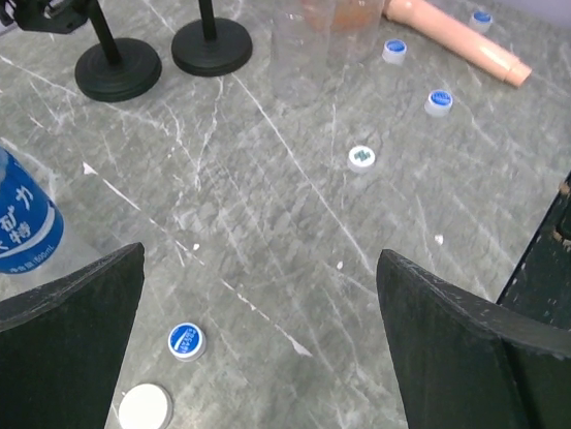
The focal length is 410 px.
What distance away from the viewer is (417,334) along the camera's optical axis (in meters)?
0.11

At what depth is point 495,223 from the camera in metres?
0.42

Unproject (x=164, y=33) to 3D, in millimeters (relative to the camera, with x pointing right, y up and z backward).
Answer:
(-172, 258, -566)

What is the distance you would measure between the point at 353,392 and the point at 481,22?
52.8 centimetres

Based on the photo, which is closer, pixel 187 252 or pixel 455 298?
pixel 455 298

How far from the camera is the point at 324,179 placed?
445 millimetres

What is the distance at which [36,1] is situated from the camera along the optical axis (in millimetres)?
360

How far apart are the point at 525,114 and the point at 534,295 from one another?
24.0 centimetres

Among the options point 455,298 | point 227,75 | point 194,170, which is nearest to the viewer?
point 455,298

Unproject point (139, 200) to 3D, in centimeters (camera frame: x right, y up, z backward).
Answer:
(-15.5, 1.6, -42.8)

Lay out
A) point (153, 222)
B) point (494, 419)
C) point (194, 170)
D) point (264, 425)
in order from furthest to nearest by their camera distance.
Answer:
point (194, 170) > point (153, 222) > point (264, 425) > point (494, 419)

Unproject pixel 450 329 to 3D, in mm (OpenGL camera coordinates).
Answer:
(35, -24, -86)

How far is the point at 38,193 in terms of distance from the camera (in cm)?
26.9

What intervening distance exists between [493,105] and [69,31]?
19.08 inches

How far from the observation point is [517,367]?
6.3 centimetres

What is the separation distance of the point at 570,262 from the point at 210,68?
458 millimetres

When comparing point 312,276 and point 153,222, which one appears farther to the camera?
point 153,222

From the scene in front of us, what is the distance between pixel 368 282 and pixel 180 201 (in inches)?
8.27

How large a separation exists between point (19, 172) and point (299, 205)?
10.06 inches

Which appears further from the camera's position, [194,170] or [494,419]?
[194,170]

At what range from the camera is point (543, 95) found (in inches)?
20.34

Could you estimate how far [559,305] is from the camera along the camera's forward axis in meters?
0.38

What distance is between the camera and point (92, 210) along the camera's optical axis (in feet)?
1.38
